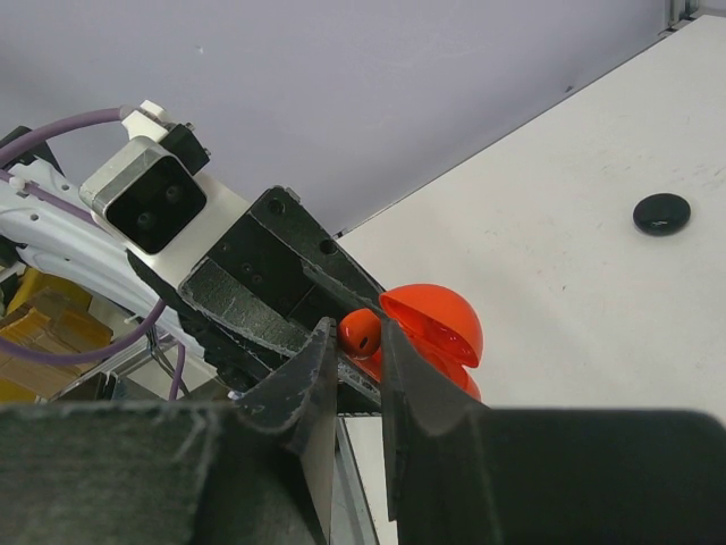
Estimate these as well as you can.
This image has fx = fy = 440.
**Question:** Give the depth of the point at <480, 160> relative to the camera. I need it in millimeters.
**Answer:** 656

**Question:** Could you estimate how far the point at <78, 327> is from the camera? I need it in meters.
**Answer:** 0.783

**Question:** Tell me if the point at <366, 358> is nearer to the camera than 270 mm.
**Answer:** yes

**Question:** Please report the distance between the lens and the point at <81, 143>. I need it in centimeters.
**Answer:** 58.9

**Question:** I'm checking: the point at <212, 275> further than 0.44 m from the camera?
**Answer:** no

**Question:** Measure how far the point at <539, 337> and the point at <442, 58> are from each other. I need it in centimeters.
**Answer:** 45.1

